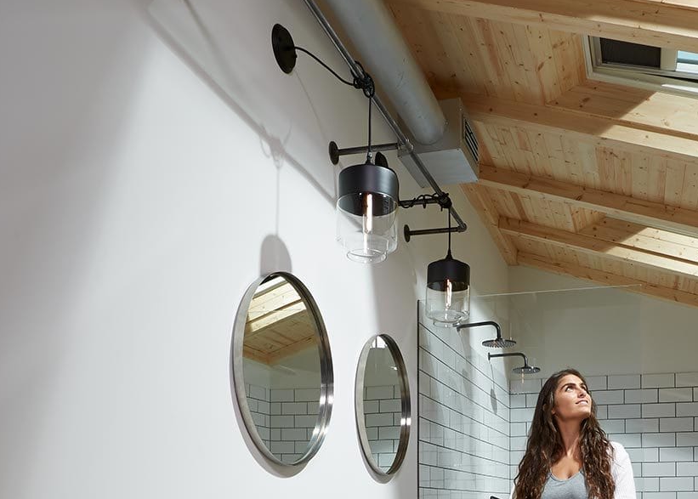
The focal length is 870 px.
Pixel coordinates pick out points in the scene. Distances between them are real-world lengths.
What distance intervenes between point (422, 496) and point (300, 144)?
179cm

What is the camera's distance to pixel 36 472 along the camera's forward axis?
1692 mm

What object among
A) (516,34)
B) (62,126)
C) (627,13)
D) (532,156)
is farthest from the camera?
(532,156)

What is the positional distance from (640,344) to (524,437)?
0.70m

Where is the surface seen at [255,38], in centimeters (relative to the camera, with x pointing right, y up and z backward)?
(-26, 62, -276)

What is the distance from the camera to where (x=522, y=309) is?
3971 millimetres

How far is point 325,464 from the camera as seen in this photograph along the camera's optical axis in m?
3.04

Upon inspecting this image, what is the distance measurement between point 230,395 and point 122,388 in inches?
20.0

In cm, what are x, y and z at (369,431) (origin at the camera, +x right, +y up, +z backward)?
(8, -72, -344)

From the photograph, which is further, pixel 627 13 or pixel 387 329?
pixel 387 329

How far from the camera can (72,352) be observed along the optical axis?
1825mm

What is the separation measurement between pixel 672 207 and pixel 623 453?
1.57 m

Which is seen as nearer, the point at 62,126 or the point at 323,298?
the point at 62,126

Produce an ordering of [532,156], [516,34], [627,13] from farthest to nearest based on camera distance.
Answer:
[532,156]
[516,34]
[627,13]

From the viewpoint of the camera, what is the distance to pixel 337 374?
126 inches

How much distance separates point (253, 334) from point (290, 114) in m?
0.79

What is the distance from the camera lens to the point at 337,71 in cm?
347

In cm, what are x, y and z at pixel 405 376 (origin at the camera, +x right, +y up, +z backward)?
(26, -57, -392)

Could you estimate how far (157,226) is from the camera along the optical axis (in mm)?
2171

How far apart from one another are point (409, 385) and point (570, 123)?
1394 mm

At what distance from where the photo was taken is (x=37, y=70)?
180 centimetres

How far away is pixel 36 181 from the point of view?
1765 mm
